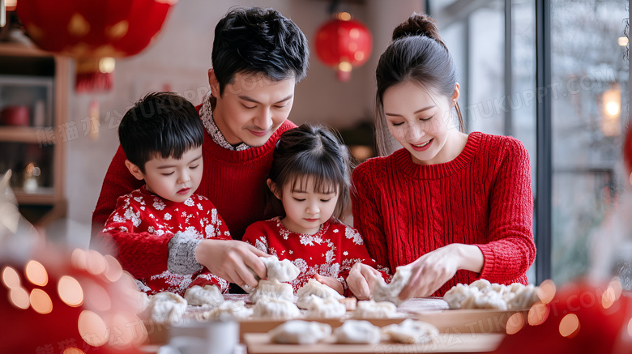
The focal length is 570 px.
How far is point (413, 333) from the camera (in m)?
0.790
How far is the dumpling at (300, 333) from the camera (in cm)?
74.7
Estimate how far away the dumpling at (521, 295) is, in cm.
99.4
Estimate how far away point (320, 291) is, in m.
1.146
